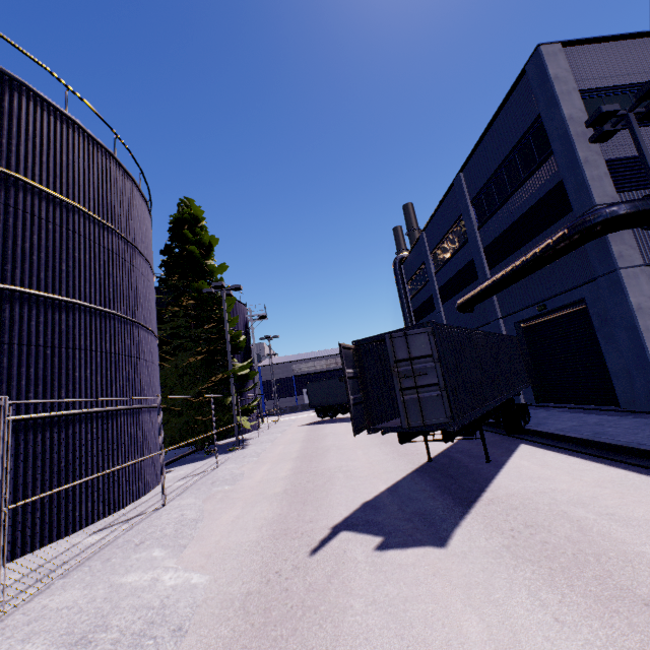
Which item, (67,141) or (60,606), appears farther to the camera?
(67,141)

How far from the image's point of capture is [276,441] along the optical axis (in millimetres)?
20688

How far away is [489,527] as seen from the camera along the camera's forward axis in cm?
536

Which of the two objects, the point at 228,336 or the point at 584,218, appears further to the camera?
the point at 228,336

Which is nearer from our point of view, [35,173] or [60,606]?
[60,606]

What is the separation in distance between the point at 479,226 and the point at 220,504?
66.2ft

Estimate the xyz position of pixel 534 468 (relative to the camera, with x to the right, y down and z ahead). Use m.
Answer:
(5.08, 3.48, 7.88)

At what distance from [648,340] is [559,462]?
21.9 feet

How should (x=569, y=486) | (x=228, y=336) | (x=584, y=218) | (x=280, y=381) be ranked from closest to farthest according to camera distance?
1. (x=569, y=486)
2. (x=584, y=218)
3. (x=228, y=336)
4. (x=280, y=381)

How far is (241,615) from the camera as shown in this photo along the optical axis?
4113 millimetres

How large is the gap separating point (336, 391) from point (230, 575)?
23862 millimetres

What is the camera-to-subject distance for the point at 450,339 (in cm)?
820

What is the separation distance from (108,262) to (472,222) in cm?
1983

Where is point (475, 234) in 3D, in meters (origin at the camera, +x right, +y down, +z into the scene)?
(9.53, -5.74, 20.53)

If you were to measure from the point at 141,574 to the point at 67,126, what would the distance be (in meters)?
12.6

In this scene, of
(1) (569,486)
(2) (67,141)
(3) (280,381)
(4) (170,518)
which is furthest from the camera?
(3) (280,381)

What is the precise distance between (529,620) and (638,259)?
1349 centimetres

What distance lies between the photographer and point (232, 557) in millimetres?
5762

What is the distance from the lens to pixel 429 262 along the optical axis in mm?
28688

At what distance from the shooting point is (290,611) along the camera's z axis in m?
4.04

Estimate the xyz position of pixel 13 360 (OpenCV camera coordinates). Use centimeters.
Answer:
(-731, 82, 764)

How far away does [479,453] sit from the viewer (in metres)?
10.1

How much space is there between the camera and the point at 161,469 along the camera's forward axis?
950cm
